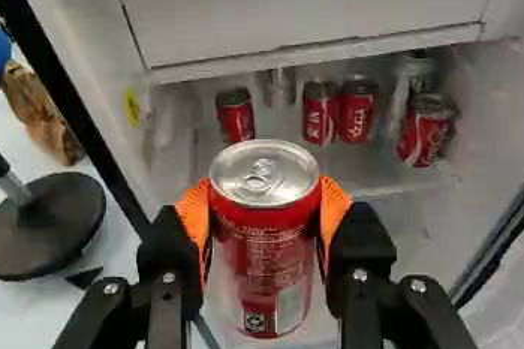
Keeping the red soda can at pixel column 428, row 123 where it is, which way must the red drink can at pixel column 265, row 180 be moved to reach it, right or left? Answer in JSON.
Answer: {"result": "right"}
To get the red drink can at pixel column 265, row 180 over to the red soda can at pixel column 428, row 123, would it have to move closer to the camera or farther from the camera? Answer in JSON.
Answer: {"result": "farther"}
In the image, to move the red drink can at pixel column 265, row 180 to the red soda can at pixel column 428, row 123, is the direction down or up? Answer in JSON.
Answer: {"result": "up"}
